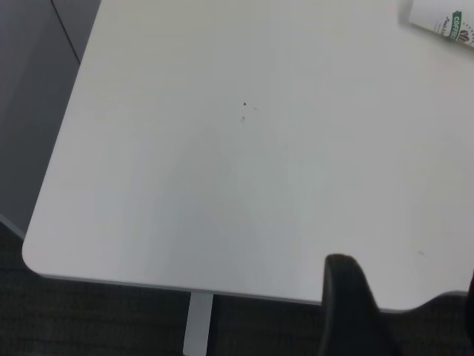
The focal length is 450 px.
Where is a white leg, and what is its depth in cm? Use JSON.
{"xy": [198, 326], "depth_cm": 115.8}
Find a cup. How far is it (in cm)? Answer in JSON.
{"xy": [444, 18], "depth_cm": 59.1}
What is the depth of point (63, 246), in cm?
48.9
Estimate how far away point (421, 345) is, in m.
1.164
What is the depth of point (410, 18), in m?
0.613
